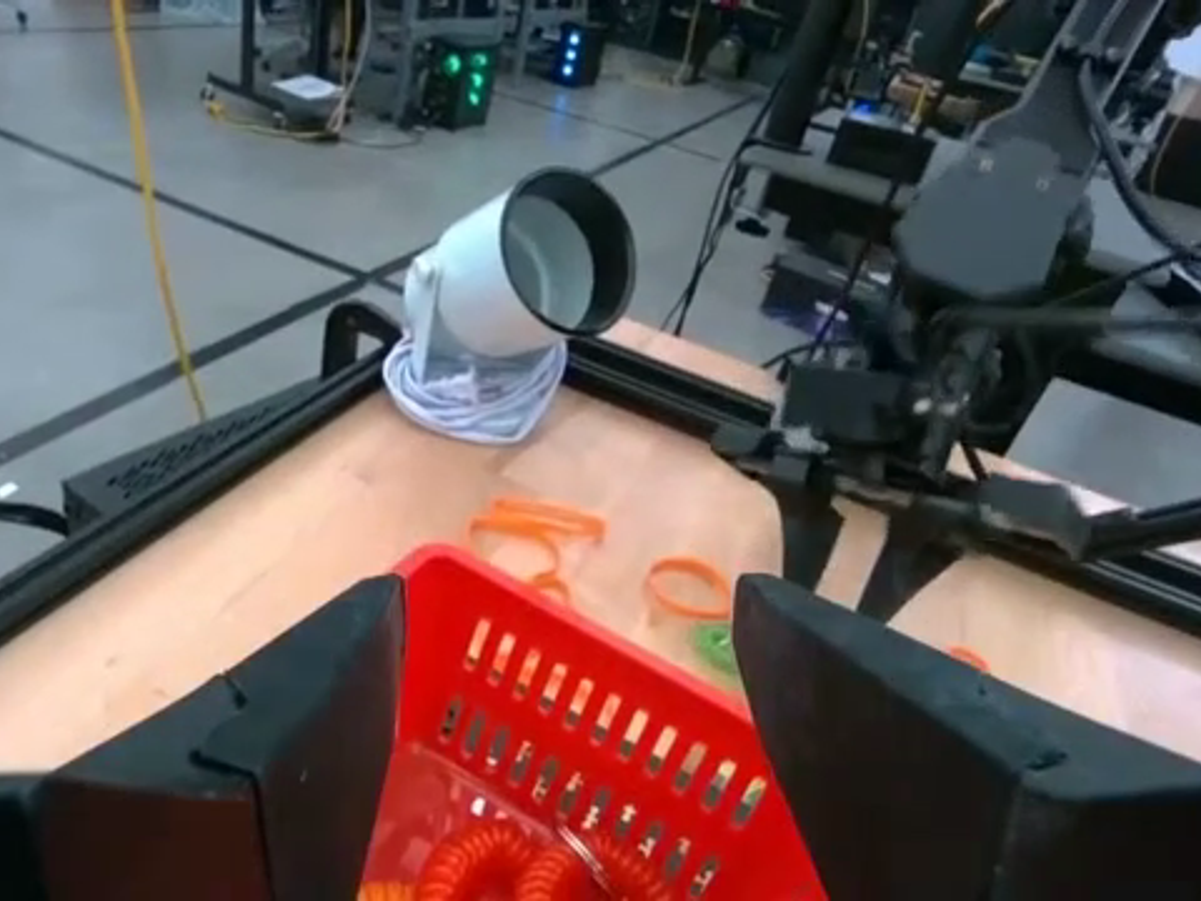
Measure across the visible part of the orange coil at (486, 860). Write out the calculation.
Actual size ≈ 2.3 cm
Edges: (426, 860), (529, 860)
Size in pixels = 529 − 426 = 103 px
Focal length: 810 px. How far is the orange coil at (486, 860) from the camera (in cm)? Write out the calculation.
Depth = focal length × actual size ÷ size in pixels = 810 × 2.3 ÷ 103 = 18.1 cm
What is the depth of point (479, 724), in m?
0.205
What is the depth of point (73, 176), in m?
3.172
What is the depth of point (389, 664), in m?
0.093
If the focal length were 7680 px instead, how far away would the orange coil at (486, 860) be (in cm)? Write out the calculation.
Depth = focal length × actual size ÷ size in pixels = 7680 × 2.3 ÷ 103 = 171.5 cm
